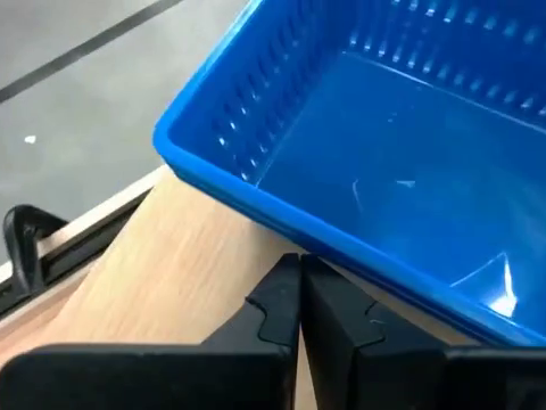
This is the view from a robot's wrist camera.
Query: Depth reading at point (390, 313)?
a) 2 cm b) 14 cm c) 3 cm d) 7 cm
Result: d
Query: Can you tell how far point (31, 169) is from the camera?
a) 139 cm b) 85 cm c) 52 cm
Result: a
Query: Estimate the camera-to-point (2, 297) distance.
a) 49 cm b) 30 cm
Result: b
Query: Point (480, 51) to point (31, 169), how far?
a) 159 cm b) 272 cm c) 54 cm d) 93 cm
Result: a
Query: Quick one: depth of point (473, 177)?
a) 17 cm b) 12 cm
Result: a
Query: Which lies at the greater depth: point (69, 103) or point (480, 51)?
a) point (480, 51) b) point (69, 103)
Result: b
